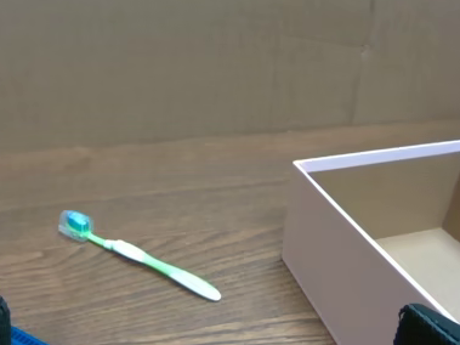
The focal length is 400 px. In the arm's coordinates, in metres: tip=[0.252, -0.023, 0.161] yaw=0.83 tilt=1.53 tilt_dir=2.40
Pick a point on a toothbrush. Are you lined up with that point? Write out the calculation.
Toothbrush: at (74, 220)
Going straight down, the gripper lands: below the picture
Offset right in the picture ≈ -0.132 m
Offset up in the picture ≈ 0.257 m
Picture right, in the arm's axes = (cos(yaw), sin(yaw)) = (cos(0.83), sin(0.83)) = (0.675, 0.738)
Picture up, in the arm's axes = (-sin(yaw), cos(yaw)) = (-0.738, 0.675)
Move = offset right · picture right + offset up · picture up = -0.132 · (0.675, 0.738) + 0.257 · (-0.738, 0.675) = (-0.279, 0.076) m
Goal = tip + move = (0.252, -0.023) + (-0.279, 0.076) = (-0.027, 0.053) m
Length of the move = √((-0.279)² + 0.076²) = 0.289 m
Lined up (within 0.02 m)? 0.289 ≥ 0.02, so no
